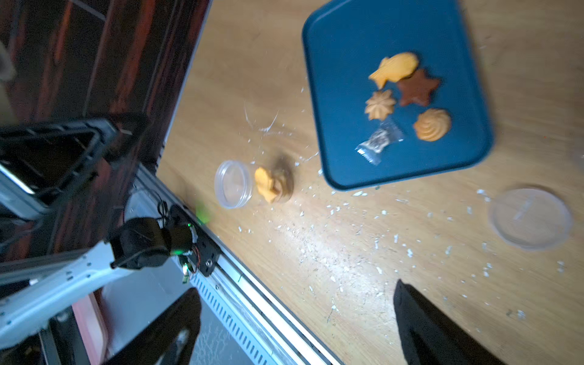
Estimate the sideways and vertical offset of the brown star near (416, 86) from the gripper's line of sight. Answer in a sentence. Answer: It needs 163 mm to the right and 71 mm up.
The gripper should point straight at the blue tray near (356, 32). How far must it move in each in-plane direction? Answer in a sentence. Answer: The move is 96 mm to the right and 142 mm up.
The blue tray: how far in front of the fingers, along the direction the hand points? Tell me briefly. Answer: Roughly 341 mm ahead of the tips.
